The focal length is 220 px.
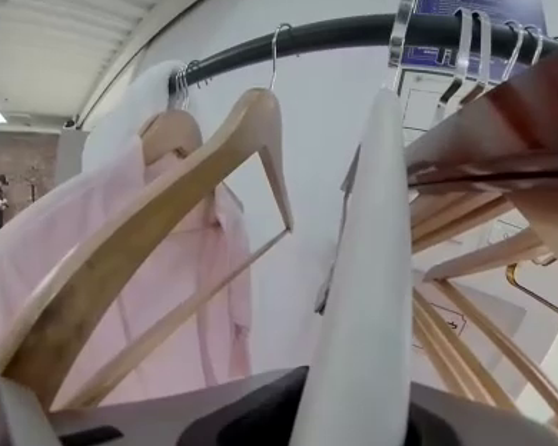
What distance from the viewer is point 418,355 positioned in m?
0.350

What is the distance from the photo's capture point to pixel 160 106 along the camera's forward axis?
0.286 metres

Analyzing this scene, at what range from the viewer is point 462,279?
293 millimetres

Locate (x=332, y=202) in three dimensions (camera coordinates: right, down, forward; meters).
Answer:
(0.121, -0.050, 0.488)

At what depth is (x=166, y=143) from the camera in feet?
0.790

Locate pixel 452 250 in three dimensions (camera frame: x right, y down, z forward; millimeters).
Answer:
(314, 40, 314)

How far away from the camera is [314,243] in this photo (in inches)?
20.53

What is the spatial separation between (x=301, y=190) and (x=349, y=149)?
0.157 m

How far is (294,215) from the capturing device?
1.841 feet

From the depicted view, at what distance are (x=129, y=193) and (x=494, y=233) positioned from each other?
52.3 cm

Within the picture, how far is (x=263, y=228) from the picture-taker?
23.35 inches

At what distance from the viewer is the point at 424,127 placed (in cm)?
34.2

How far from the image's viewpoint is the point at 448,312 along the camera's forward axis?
1.065 feet

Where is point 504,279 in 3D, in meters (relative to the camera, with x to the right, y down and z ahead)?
(0.394, 0.084, 0.247)
